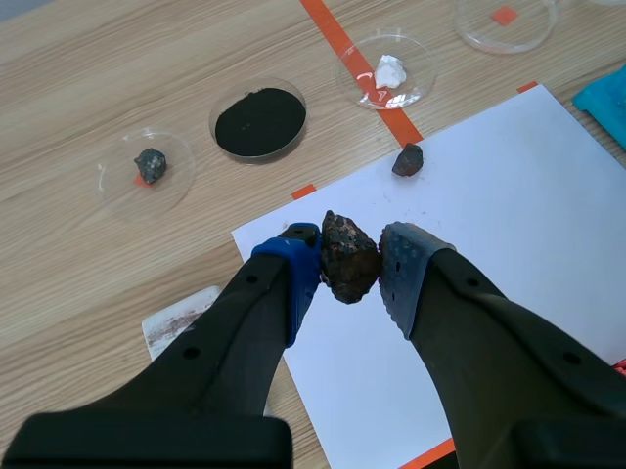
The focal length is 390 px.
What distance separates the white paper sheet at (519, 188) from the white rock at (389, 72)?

It's about 149 mm.

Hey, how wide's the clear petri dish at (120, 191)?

I'd say 90 mm.

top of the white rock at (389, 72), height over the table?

It reaches 15 mm.

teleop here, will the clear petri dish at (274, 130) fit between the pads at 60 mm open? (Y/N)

N

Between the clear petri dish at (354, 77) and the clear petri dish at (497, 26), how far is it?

Straight line: 146 mm.

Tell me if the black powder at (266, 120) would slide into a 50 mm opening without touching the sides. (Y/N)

N

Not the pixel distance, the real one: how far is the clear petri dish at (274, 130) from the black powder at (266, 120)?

Estimated: 14 mm.

